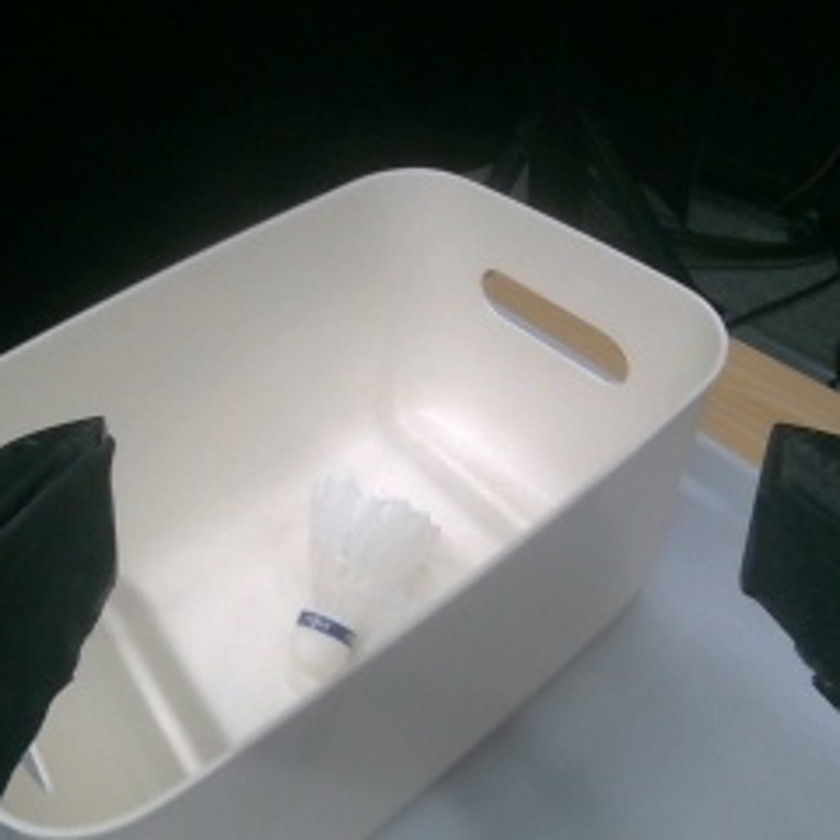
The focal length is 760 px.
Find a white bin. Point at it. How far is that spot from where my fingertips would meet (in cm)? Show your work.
Where the fingertips would meet: pixel (412, 462), depth ≈ 11.2 cm
White bin: pixel (320, 355), depth ≈ 38.2 cm
Forward = object depth - fingertip depth = 38.2 - 11.2 = 27.0 cm
Right of the fingertips ≈ -2.5 cm
Down from the fingertips ≈ -3.8 cm
Total distance = √(forward² + right² + down²) = √(27.0² + (-2.5)² + (-3.8)²) = 27.4 cm
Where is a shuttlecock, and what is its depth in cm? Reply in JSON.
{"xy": [372, 544], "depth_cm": 37.8}
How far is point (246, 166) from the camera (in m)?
1.339
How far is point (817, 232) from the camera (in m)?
1.508
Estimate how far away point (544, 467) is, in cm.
37.1
